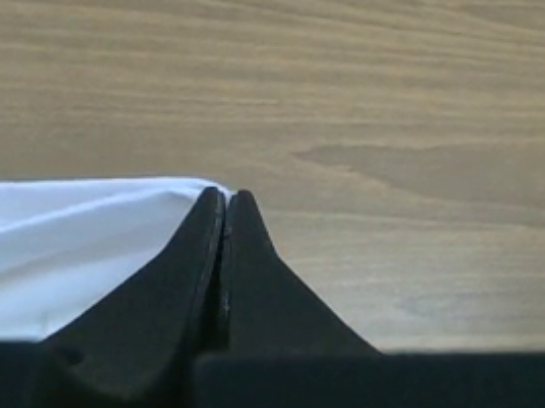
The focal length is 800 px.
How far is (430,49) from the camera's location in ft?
1.41

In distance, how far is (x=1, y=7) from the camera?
34.8 centimetres

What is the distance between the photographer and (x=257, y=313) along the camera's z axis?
88mm

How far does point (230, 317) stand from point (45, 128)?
27.9 cm

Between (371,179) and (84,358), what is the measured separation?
33.5 cm

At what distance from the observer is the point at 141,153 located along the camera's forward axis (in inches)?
14.16

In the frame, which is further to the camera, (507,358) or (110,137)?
(110,137)

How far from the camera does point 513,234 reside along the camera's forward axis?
42.7cm

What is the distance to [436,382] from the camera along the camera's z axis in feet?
0.11

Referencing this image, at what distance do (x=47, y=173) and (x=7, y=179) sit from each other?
1.7 centimetres

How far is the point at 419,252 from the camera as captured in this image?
1.323ft

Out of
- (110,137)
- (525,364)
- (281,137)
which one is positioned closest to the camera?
(525,364)

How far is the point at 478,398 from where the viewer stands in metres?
0.03

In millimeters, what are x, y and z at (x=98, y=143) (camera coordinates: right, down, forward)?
(-78, -27, 353)

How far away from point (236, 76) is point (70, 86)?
8.1 centimetres

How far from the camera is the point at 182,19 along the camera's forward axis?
0.38 metres

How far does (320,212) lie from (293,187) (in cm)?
1.7

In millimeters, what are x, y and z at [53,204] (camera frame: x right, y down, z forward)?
(-93, 0, 340)

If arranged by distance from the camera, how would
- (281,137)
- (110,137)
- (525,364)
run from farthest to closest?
(281,137), (110,137), (525,364)

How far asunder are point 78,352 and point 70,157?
283mm

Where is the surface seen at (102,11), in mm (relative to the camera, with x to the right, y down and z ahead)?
(-80, -91, 365)
